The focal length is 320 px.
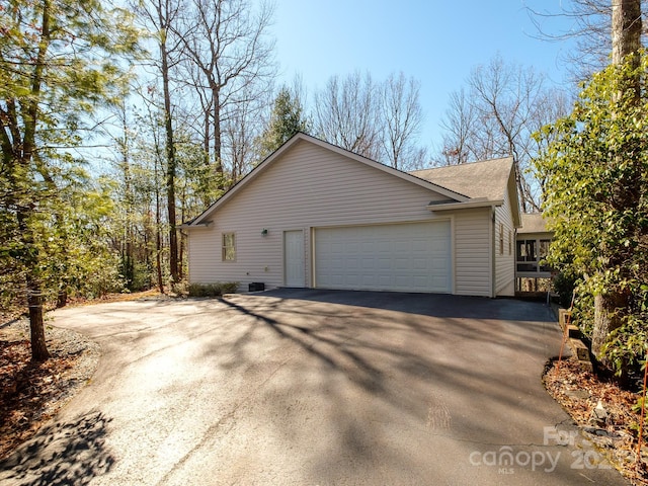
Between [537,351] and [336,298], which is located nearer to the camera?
[537,351]

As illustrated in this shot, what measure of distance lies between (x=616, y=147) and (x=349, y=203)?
7865 millimetres

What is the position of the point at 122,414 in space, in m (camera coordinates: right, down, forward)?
(-2.09, 1.78, 3.35)

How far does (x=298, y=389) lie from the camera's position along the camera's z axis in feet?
11.8

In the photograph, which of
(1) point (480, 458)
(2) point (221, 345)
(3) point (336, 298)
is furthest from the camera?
(3) point (336, 298)

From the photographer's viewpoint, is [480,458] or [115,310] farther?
[115,310]

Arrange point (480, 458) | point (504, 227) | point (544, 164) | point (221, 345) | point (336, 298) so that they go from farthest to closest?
point (504, 227)
point (336, 298)
point (221, 345)
point (544, 164)
point (480, 458)

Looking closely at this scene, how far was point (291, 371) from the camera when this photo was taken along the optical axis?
409 centimetres

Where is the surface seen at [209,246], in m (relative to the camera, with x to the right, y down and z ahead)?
(-5.09, 0.16, 14.33)

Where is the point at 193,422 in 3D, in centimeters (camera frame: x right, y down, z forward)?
(-123, 170, 306)

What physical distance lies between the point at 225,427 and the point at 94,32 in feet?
19.8

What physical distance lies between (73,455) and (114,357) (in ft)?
8.28

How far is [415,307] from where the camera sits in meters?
7.49

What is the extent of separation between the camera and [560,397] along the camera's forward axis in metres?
3.28

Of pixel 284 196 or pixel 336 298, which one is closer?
pixel 336 298

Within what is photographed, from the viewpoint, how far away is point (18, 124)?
14.8 ft

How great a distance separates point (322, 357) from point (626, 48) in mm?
5637

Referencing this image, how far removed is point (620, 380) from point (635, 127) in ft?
9.02

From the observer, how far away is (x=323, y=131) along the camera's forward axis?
23.7 meters

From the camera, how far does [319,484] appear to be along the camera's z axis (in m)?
2.20

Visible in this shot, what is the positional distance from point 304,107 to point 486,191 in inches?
611

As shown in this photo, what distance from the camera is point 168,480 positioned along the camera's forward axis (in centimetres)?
230

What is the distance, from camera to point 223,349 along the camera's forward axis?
16.5 ft
